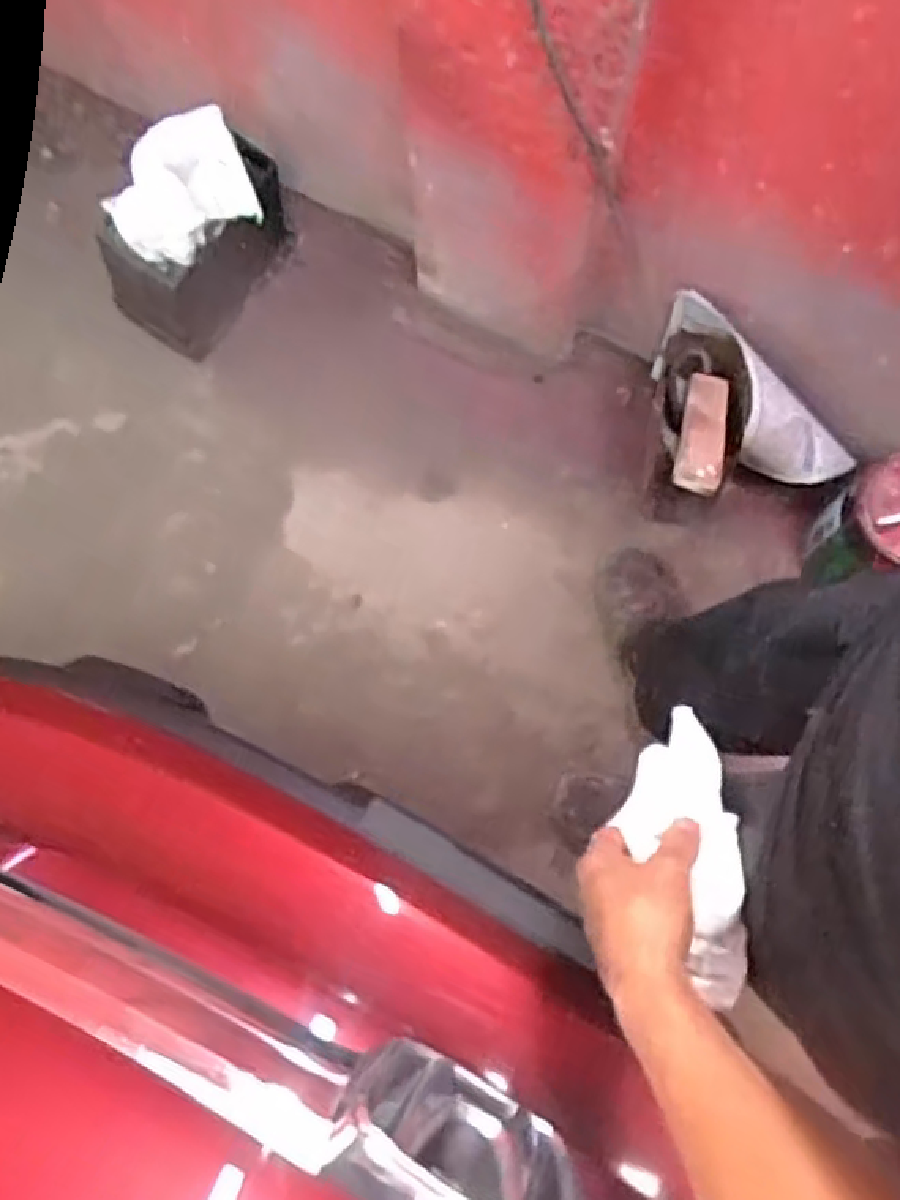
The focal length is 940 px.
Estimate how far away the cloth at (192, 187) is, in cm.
121.8
